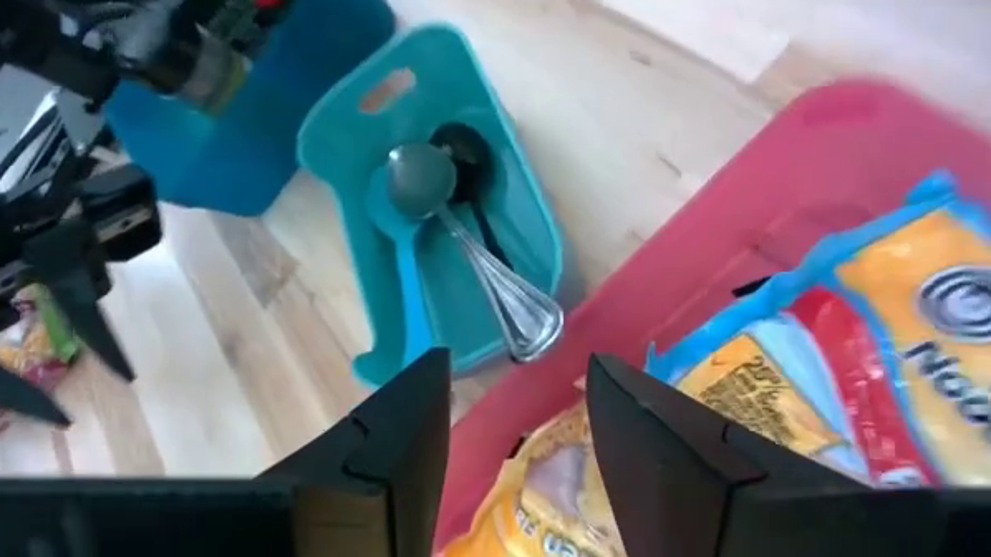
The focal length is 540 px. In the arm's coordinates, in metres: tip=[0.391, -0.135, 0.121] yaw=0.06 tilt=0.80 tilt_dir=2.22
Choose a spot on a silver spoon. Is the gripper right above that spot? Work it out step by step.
Silver spoon: at (527, 310)
Where the gripper would land: (657, 406)
Error right in the image ≈ -0.025 m
Error up in the image ≈ 0.029 m
Image right, in the arm's axes = (cos(yaw), sin(yaw)) = (cos(0.06), sin(0.06)) = (0.998, 0.060)
Image up, in the arm's axes = (-sin(yaw), cos(yaw)) = (-0.060, 0.998)
Move = error right × image right + error up × image up = -0.025 × (0.998, 0.060) + 0.029 × (-0.060, 0.998) = (-0.027, 0.027) m
Target = tip + move = (0.391, -0.135) + (-0.027, 0.027) = (0.364, -0.108) m
Length of the move = √((-0.027)² + 0.027²) = 0.038 m
Lined up (within 0.02 m)? 0.038 ≥ 0.02, so no
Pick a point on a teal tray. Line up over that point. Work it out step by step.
Teal tray: at (347, 138)
Where the gripper would land: (657, 406)
Error right in the image ≈ -0.138 m
Error up in the image ≈ 0.140 m
Image right, in the arm's axes = (cos(yaw), sin(yaw)) = (cos(0.06), sin(0.06)) = (0.998, 0.060)
Image up, in the arm's axes = (-sin(yaw), cos(yaw)) = (-0.060, 0.998)
Move = error right × image right + error up × image up = -0.138 × (0.998, 0.060) + 0.140 × (-0.060, 0.998) = (-0.146, 0.131) m
Target = tip + move = (0.391, -0.135) + (-0.146, 0.131) = (0.245, -0.004) m
Length of the move = √((-0.146)² + 0.131²) = 0.196 m
Lined up to begin with (within 0.02 m)? 0.196 ≥ 0.02, so no
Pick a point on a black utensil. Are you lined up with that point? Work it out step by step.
Black utensil: at (458, 138)
Where the gripper would land: (657, 406)
Error right in the image ≈ -0.086 m
Error up in the image ≈ 0.138 m
Image right, in the arm's axes = (cos(yaw), sin(yaw)) = (cos(0.06), sin(0.06)) = (0.998, 0.060)
Image up, in the arm's axes = (-sin(yaw), cos(yaw)) = (-0.060, 0.998)
Move = error right × image right + error up × image up = -0.086 × (0.998, 0.060) + 0.138 × (-0.060, 0.998) = (-0.094, 0.133) m
Target = tip + move = (0.391, -0.135) + (-0.094, 0.133) = (0.297, -0.002) m
Length of the move = √((-0.094)² + 0.133²) = 0.163 m
Lined up (within 0.02 m)? 0.163 ≥ 0.02, so no
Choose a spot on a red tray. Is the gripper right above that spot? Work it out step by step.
Red tray: at (826, 171)
Where the gripper would land: (657, 406)
Error right in the image ≈ 0.067 m
Error up in the image ≈ 0.066 m
Image right, in the arm's axes = (cos(yaw), sin(yaw)) = (cos(0.06), sin(0.06)) = (0.998, 0.060)
Image up, in the arm's axes = (-sin(yaw), cos(yaw)) = (-0.060, 0.998)
Move = error right × image right + error up × image up = 0.067 × (0.998, 0.060) + 0.066 × (-0.060, 0.998) = (0.063, 0.070) m
Target = tip + move = (0.391, -0.135) + (0.063, 0.070) = (0.454, -0.065) m
Length of the move = √(0.063² + 0.070²) = 0.094 m
Lined up (within 0.02 m)? 0.094 ≥ 0.02, so no
